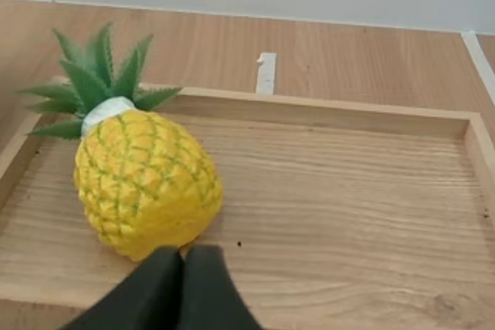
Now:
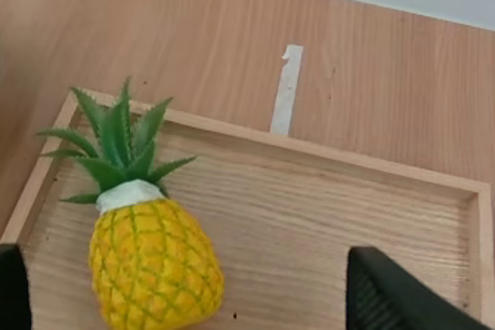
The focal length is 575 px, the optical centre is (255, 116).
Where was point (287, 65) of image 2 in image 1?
[263, 66]
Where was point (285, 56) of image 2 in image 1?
[260, 60]
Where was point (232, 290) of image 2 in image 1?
[233, 223]
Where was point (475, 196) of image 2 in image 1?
[467, 125]
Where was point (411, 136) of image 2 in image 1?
[393, 104]
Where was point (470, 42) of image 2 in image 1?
[431, 40]
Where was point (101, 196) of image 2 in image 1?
[85, 119]
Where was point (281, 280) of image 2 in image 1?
[284, 211]
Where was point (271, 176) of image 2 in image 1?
[260, 135]
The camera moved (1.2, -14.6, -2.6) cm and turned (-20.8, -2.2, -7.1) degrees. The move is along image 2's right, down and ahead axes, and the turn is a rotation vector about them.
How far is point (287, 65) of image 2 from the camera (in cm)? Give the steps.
Same point in image 1: (263, 66)
Lens distortion: small
Without the rotation = (263, 66) rotated by (20.8, 2.2, 7.1) degrees = (308, -158)
Disparity in y = -158 - 65 = -223 px
Pixels from centre = -158 - 116 = -274 px
Depth = (focal length · move down - pixels from centre · move ahead) / disparity = (575 · (-14.6) - (-274) · (-2.6)) / (-223) = (-8395 - 712.4) / (-223) = -9107.4 / (-223) = 40.8 cm
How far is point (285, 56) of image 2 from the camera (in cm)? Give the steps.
Same point in image 1: (260, 60)
Lens distortion: small
Without the rotation = (260, 60) rotated by (20.8, 2.2, 7.1) degrees = (306, -166)
Disparity in y = -166 - 56 = -222 px
Pixels from centre = -166 - 116 = -282 px
Depth = (focal length · move down - pixels from centre · move ahead) / disparity = (575 · (-14.6) - (-282) · (-2.6)) / (-222) = (-8395 - 733.2) / (-222) = -9128.2 / (-222) = 41.1 cm
